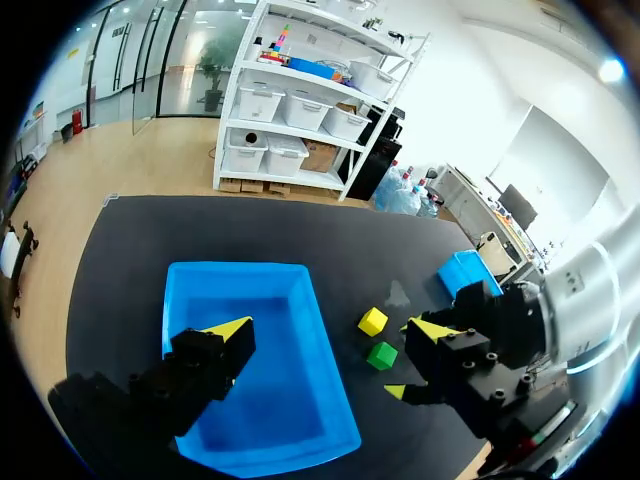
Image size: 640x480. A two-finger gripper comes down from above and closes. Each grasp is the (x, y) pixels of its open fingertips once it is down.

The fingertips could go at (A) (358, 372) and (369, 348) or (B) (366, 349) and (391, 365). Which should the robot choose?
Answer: B

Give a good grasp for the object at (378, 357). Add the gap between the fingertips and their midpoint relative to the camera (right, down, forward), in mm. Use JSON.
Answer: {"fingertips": [[362, 347], [394, 365]], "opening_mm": 64, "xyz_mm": [75, 171, 280]}

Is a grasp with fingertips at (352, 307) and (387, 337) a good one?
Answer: Yes

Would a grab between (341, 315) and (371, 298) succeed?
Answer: No

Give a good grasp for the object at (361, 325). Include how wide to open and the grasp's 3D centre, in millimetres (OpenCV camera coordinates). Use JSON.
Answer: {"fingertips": [[356, 314], [381, 333]], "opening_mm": 53, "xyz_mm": [64, 127, 315]}

